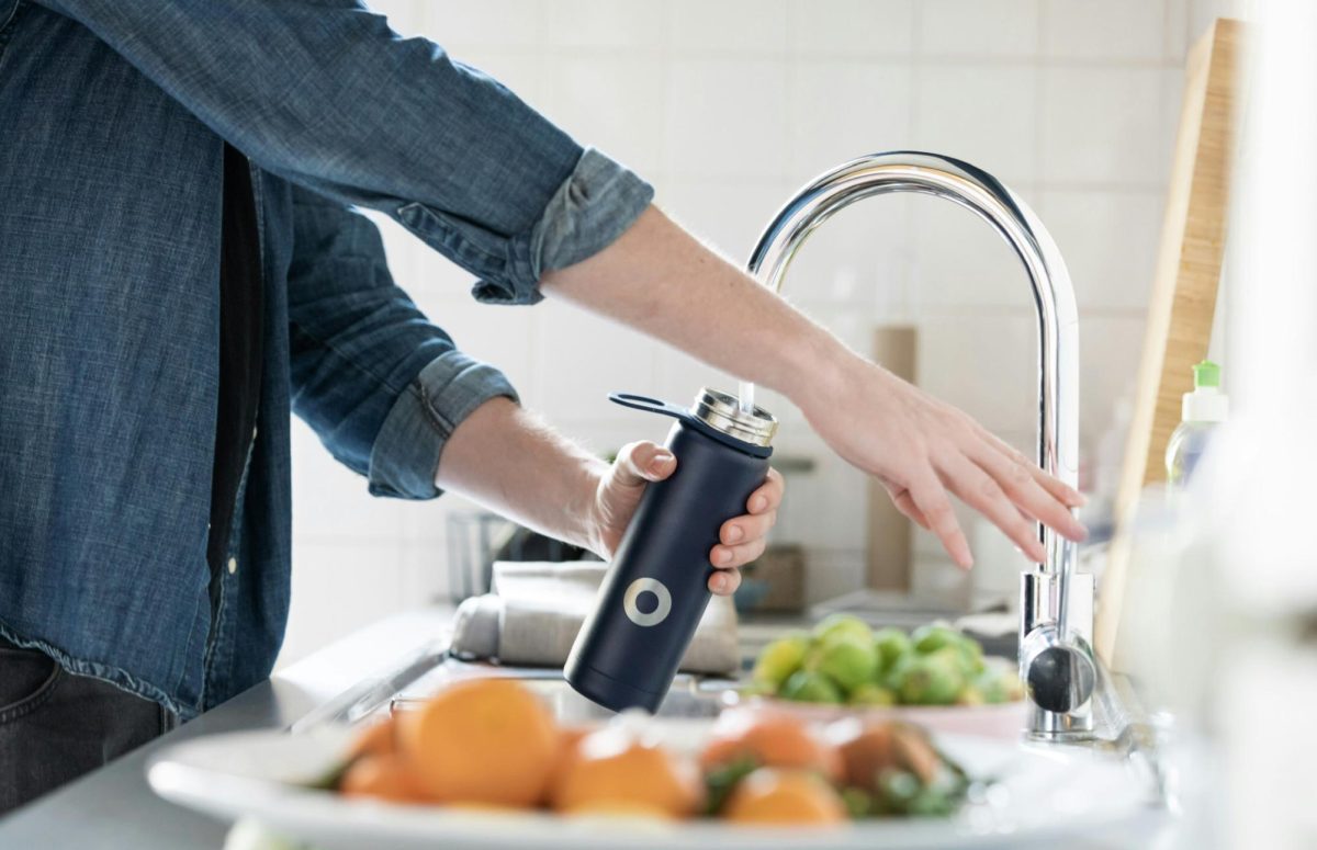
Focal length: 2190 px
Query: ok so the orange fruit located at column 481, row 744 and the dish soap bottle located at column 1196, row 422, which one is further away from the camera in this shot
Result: The dish soap bottle
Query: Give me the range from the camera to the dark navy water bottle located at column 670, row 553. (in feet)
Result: ~4.6ft
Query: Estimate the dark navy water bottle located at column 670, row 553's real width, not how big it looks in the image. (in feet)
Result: ~0.2ft
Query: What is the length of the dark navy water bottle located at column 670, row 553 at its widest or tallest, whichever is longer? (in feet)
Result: ~0.7ft
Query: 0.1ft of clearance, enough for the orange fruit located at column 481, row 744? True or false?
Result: False
